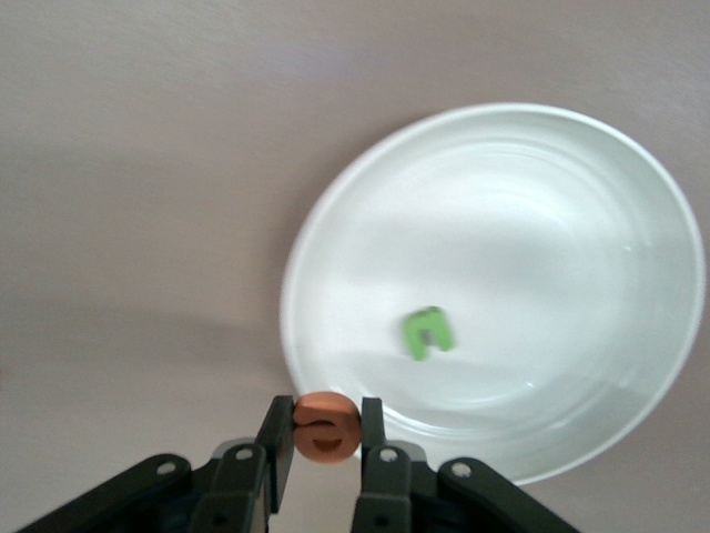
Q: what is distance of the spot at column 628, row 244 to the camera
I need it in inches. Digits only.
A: 8.1
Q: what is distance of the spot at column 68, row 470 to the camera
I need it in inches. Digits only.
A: 10.3
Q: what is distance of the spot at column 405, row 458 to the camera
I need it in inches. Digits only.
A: 4.6
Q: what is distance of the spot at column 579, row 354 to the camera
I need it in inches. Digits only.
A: 9.0
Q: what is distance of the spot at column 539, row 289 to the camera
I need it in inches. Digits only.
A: 8.7
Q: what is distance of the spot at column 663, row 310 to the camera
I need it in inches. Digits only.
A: 8.3
